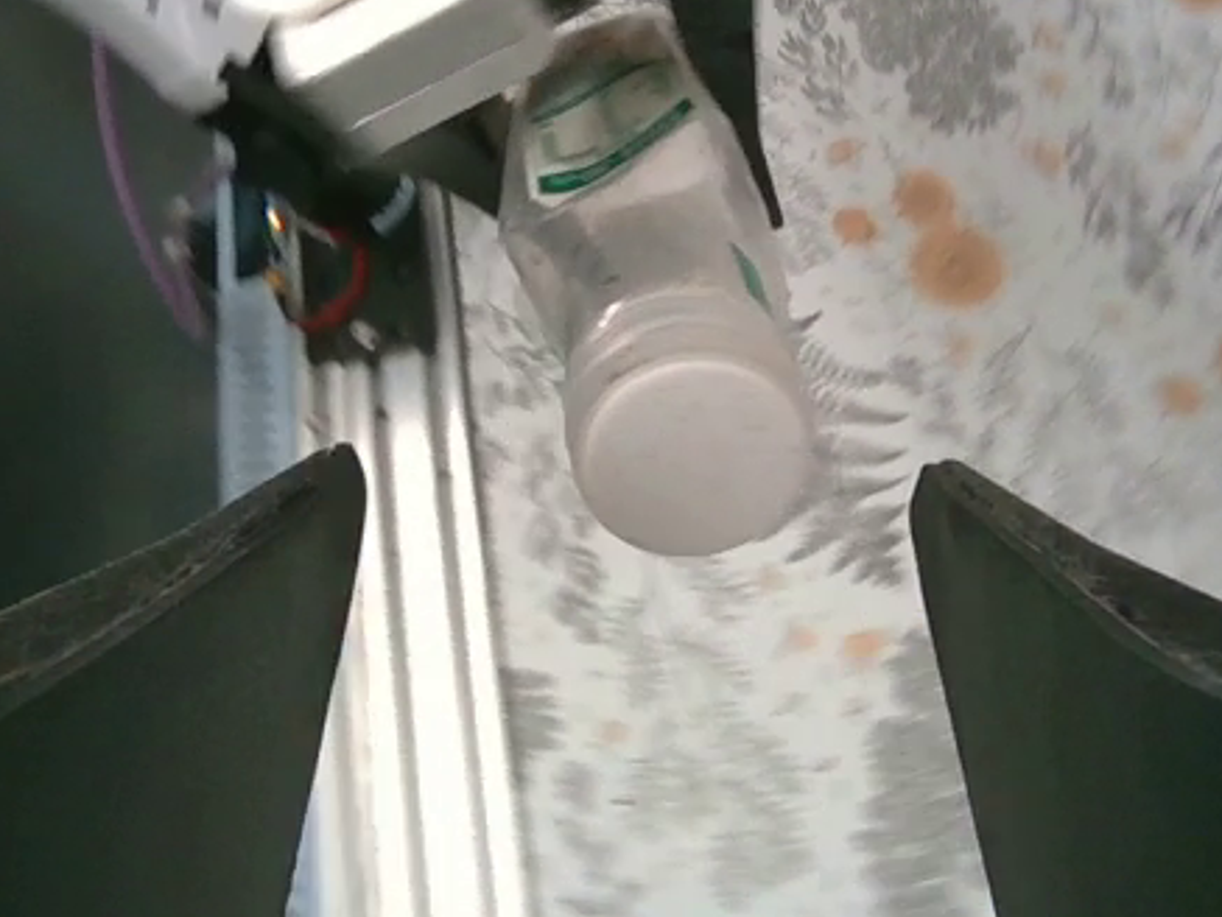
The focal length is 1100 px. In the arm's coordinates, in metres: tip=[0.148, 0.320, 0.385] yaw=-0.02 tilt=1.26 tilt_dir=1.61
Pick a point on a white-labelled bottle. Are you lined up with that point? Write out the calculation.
White-labelled bottle: at (622, 205)
Going straight down, the gripper lands at: (673, 532)
Offset right in the picture ≈ -0.014 m
Offset up in the picture ≈ 0.072 m
Picture right, in the arm's axes = (cos(yaw), sin(yaw)) = (cos(-0.02), sin(-0.02)) = (1.000, -0.020)
Picture up, in the arm's axes = (-sin(yaw), cos(yaw)) = (0.020, 1.000)
Move = offset right × picture right + offset up × picture up = -0.014 × (1.000, -0.020) + 0.072 × (0.020, 1.000) = (-0.013, 0.072) m
New position = tip + move = (0.148, 0.320) + (-0.013, 0.072) = (0.135, 0.392) m
Length of the move = √((-0.013)² + 0.072²) = 0.073 m
Lined up (within 0.02 m)? 0.073 ≥ 0.02, so no
